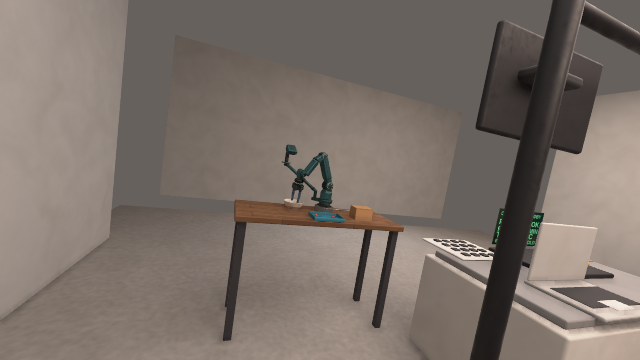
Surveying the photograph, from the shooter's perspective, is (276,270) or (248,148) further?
(248,148)

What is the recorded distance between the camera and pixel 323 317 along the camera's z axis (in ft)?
6.582

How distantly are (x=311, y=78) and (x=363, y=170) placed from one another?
244.9 centimetres

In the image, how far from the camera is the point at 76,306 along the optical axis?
1707 millimetres

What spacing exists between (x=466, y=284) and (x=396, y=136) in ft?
17.489

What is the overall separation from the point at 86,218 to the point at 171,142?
294.4 centimetres

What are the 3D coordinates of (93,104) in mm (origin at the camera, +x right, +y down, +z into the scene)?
(-1921, -640, 2175)

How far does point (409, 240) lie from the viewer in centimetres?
456.9

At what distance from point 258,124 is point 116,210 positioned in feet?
9.338

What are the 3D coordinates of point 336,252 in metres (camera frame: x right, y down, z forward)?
(0.221, 0.969, 3.428)

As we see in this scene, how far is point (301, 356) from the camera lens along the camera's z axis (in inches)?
62.54

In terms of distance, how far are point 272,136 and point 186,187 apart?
2007mm

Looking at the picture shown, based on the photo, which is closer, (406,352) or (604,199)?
(406,352)

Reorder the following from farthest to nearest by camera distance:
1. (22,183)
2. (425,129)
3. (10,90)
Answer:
1. (425,129)
2. (22,183)
3. (10,90)

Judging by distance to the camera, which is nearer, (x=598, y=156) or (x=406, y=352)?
(x=406, y=352)

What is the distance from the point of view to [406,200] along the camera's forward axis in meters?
6.830

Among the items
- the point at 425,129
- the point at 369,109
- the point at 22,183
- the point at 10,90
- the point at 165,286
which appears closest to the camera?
the point at 10,90

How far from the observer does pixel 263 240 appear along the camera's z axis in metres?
3.443

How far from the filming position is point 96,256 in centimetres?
237.1

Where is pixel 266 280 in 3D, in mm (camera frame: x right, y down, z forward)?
(-506, 950, 2425)

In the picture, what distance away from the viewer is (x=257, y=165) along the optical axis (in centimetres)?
549.0

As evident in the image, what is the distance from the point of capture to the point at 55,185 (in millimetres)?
1826

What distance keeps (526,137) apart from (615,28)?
422 mm
